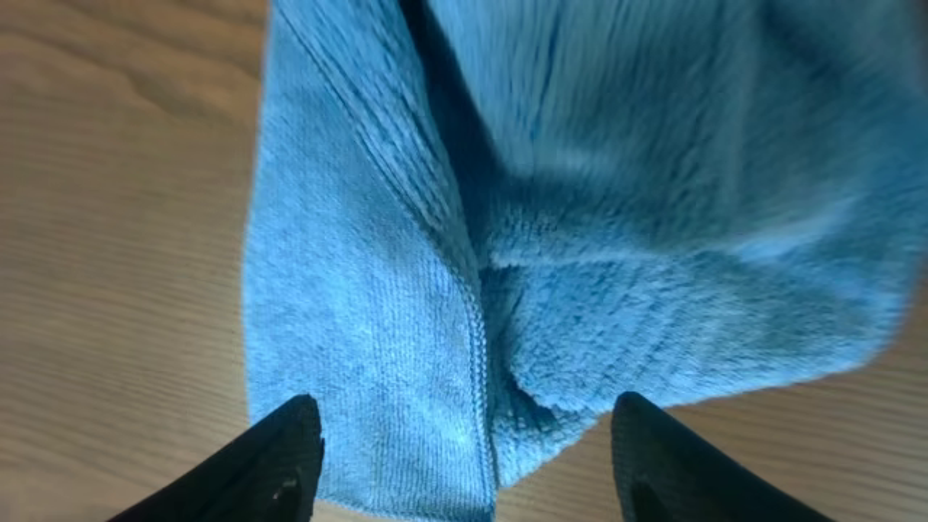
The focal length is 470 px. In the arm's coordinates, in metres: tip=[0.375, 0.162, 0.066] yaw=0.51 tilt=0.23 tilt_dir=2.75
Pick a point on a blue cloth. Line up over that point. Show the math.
Blue cloth: at (590, 195)
Going straight down, the gripper lands at: (490, 313)
Error right in the picture ≈ 0.031 m
Error up in the picture ≈ 0.041 m
Picture right, in the arm's axes = (cos(yaw), sin(yaw)) = (cos(0.51), sin(0.51)) = (0.873, 0.488)
Picture up, in the arm's axes = (-sin(yaw), cos(yaw)) = (-0.488, 0.873)
Move = error right * picture right + error up * picture up = 0.031 * (0.873, 0.488) + 0.041 * (-0.488, 0.873) = (0.007, 0.051) m
New position = tip + move = (0.375, 0.162) + (0.007, 0.051) = (0.382, 0.213) m
Distance to move = sqrt(0.007^2 + 0.051^2) = 0.051 m
Lined up before the move (within 0.02 m)? 0.051 >= 0.02, so no
